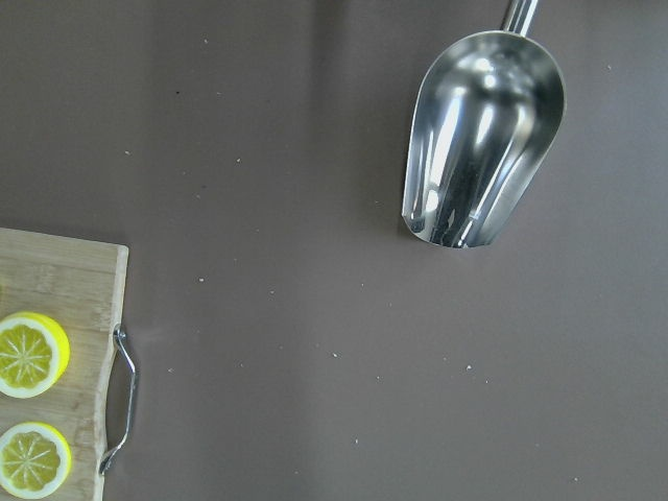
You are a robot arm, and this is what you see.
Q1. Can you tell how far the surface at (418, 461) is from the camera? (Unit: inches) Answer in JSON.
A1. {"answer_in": 14.7}

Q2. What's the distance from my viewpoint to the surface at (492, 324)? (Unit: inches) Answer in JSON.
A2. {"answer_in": 14.4}

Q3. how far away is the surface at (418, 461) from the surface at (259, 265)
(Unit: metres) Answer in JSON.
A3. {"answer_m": 0.194}

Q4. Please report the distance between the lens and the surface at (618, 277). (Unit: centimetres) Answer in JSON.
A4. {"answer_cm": 36.1}

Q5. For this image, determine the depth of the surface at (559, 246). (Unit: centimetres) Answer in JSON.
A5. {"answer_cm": 36.2}

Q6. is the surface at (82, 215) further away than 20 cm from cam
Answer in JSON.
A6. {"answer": true}

